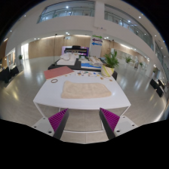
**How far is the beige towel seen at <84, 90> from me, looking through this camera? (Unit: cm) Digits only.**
53.9

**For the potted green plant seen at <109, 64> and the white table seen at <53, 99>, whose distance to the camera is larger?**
potted green plant

